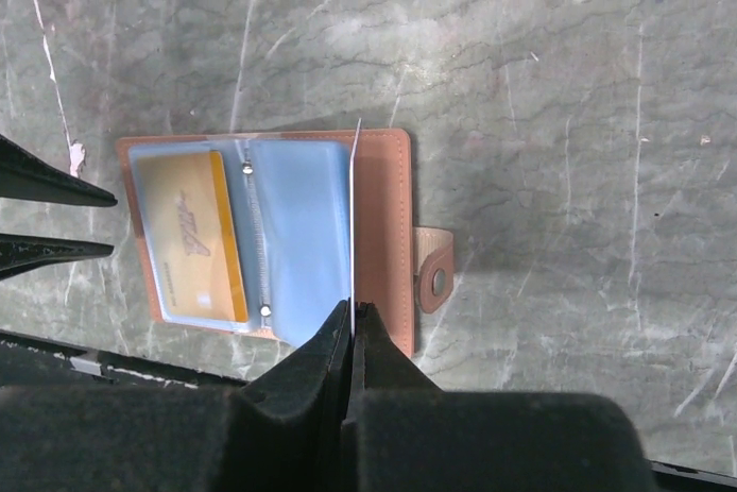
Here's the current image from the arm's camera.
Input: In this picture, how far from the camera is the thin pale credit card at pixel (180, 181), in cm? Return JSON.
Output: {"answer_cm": 22.3}
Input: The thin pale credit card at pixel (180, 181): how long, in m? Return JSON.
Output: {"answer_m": 0.084}
